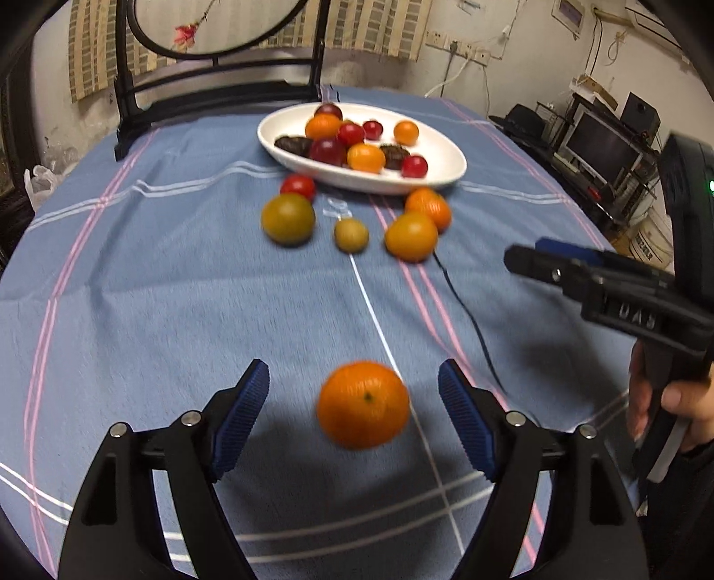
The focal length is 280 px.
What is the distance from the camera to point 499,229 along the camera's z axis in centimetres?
26.7

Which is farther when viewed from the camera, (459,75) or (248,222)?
(459,75)

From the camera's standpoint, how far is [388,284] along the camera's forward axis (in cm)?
19.7

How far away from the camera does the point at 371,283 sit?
0.640 ft

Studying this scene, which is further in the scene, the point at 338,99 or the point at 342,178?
the point at 338,99

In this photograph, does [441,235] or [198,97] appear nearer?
[441,235]

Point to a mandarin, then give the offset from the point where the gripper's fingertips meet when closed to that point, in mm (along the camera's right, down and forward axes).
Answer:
[363, 403], offset (5, 12, -20)

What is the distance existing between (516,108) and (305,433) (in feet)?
4.73

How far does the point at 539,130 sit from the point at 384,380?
4.568ft

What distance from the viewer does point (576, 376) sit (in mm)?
167

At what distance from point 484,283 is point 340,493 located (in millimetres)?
188

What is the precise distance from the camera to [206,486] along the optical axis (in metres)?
0.04

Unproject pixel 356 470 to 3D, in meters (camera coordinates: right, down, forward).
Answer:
(0.002, 0.090, 0.119)

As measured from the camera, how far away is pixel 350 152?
0.25m

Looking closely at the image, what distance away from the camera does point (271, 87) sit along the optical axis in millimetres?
352

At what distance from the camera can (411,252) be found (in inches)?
7.88

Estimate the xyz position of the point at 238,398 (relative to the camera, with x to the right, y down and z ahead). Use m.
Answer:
(-0.039, 0.035, 0.083)

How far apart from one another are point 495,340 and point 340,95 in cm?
58.2
